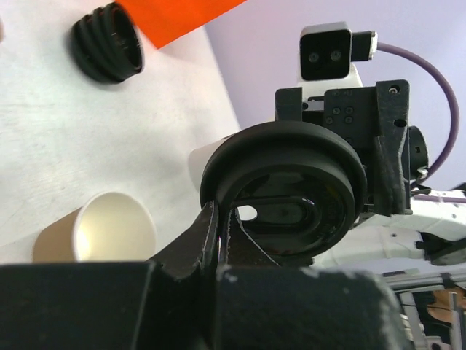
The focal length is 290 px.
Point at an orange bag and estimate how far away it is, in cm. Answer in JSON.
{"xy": [164, 21], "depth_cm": 51.7}
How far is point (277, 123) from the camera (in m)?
0.133
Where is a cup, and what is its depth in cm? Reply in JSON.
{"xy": [112, 229], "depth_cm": 30.3}
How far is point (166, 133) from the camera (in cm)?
51.2
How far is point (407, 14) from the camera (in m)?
0.686
